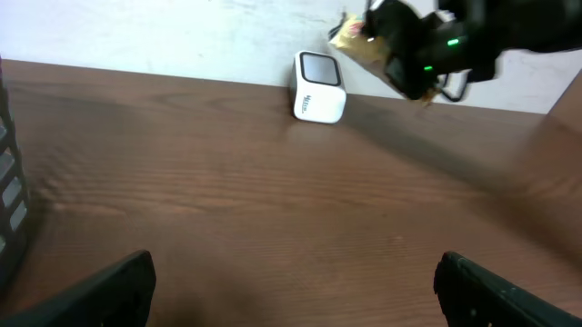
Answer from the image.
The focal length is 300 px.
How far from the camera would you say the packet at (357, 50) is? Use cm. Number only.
40.7
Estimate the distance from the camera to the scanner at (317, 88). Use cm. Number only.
49.0
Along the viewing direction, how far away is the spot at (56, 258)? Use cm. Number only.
23.6
